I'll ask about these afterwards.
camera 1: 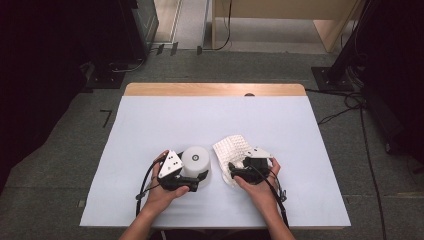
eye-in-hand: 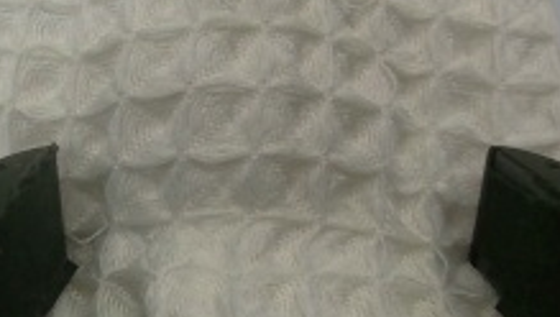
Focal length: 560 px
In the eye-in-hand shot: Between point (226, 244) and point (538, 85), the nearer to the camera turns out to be point (226, 244).
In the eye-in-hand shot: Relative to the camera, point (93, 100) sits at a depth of 10.2 cm.
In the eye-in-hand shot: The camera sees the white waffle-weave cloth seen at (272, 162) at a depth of 10.2 cm.
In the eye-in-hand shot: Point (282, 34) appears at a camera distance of 10.9 cm.
